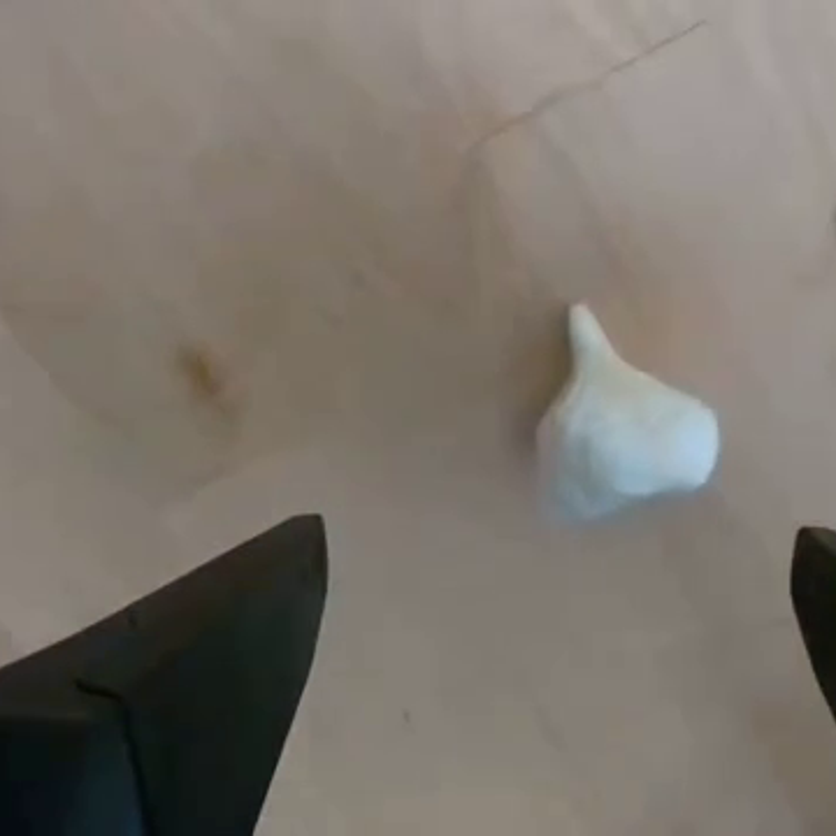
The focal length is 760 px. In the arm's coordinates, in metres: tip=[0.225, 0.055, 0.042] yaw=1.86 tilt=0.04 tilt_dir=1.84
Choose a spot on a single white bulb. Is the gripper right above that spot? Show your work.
Single white bulb: at (618, 437)
Going straight down, the gripper lands at: (546, 454)
Gap right in the picture: about 0.011 m
Gap up in the picture: about 0.007 m
Picture right, in the arm's axes = (cos(yaw), sin(yaw)) = (cos(1.86), sin(1.86)) = (-0.285, 0.958)
Picture up, in the arm's axes = (-sin(yaw), cos(yaw)) = (-0.958, -0.285)
Move = gap right * picture right + gap up * picture up = 0.011 * (-0.285, 0.958) + 0.007 * (-0.958, -0.285) = (-0.010, 0.009) m
Target = tip + move = (0.225, 0.055) + (-0.010, 0.009) = (0.215, 0.064) m
Length of the move = sqrt((-0.010)^2 + 0.009^2) = 0.013 m
Lined up (within 0.02 m)? 0.013 < 0.02, so yes
